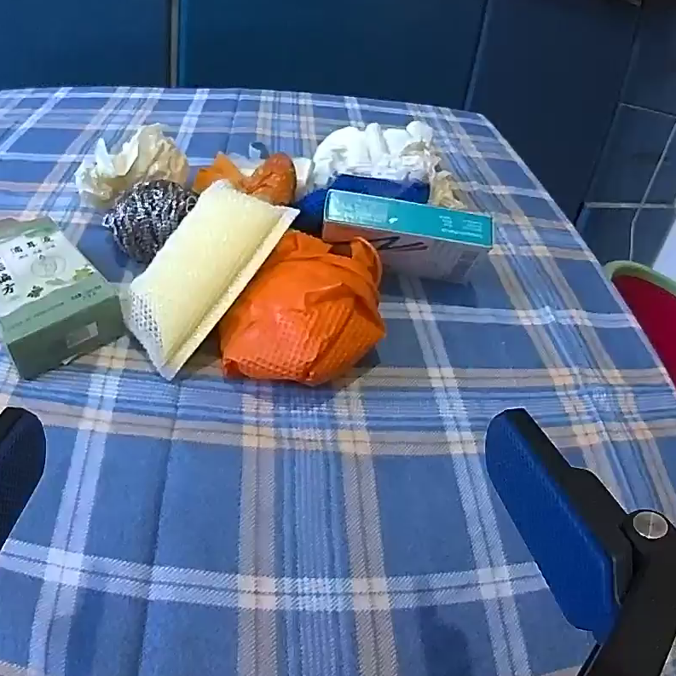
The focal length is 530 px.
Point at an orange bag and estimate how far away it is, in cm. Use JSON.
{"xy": [308, 317], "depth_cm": 21.2}
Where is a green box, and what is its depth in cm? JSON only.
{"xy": [52, 306], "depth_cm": 21.8}
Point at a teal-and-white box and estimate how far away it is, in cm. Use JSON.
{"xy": [421, 240], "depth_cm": 26.0}
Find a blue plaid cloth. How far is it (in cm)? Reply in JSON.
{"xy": [237, 579], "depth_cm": 15.5}
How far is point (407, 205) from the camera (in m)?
0.26
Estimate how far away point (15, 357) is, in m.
0.20
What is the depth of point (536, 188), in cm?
40.8
